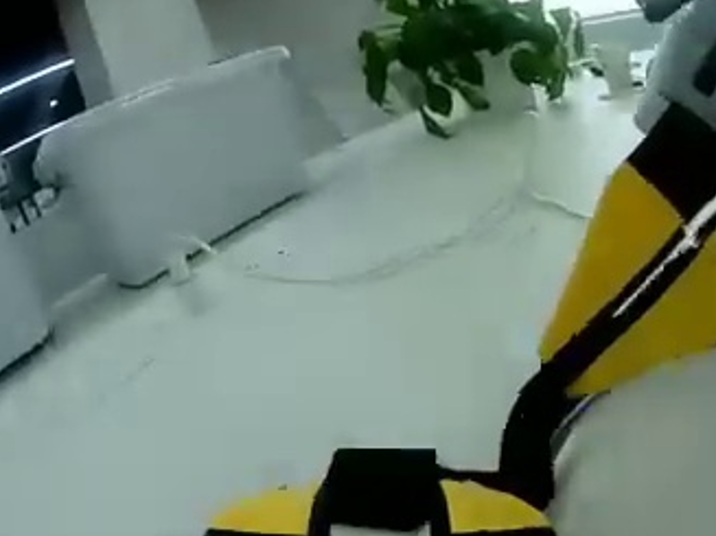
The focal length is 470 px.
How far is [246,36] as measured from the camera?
11.826 ft

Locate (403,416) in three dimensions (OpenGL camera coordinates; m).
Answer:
(0.019, -0.064, -0.192)

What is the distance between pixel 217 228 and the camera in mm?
659

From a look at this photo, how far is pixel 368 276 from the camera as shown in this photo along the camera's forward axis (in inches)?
13.51

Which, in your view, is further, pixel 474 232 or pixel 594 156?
pixel 594 156

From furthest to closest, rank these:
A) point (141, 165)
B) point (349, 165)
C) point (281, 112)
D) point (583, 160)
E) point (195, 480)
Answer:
point (349, 165) → point (281, 112) → point (141, 165) → point (583, 160) → point (195, 480)

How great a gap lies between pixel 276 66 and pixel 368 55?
0.182m

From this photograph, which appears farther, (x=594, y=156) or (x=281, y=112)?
(x=281, y=112)

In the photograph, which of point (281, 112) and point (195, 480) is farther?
point (281, 112)

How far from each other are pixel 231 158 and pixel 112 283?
31.0 centimetres

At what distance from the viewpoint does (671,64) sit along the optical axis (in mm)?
88

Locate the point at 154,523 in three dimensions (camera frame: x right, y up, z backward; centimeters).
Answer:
(-9.5, -11.7, -17.5)

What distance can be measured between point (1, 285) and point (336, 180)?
0.542m

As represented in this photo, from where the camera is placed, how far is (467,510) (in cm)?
8.6

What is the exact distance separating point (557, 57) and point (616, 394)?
0.727 m

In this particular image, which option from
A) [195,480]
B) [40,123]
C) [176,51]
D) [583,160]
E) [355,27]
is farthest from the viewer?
[40,123]

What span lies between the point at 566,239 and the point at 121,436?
1.033ft

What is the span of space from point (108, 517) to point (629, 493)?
230 millimetres

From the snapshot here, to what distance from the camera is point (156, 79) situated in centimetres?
249.3

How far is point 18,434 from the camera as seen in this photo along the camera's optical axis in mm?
310

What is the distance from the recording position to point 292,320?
1.058ft

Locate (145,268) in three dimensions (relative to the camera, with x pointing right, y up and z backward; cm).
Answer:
(-29.1, -0.1, -58.6)

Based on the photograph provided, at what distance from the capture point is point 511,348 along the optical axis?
204 millimetres
